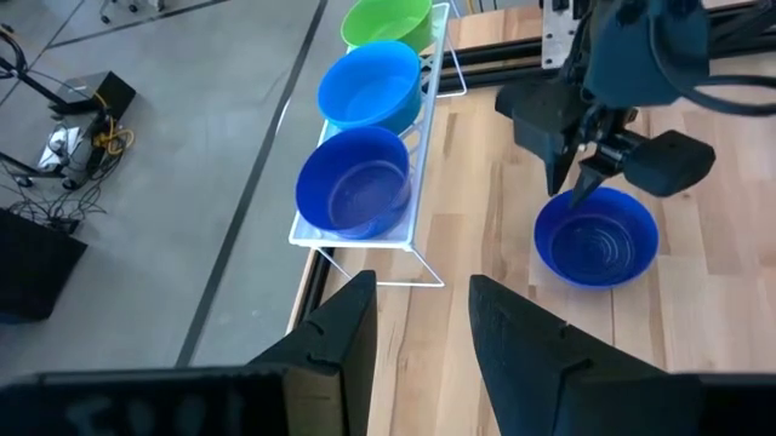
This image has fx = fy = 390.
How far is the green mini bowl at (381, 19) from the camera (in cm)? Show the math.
Real span ≈ 11.5 cm
Edge pixels: (342, 26), (431, 26)
Span in pixels = 431 - 342 = 89 px
Distance from the camera = focal length · real span / span in pixels = 390 · 11.5 / 89 = 50.4 cm
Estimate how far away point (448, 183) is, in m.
0.564
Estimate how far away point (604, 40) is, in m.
0.234
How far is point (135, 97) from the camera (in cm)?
292.0
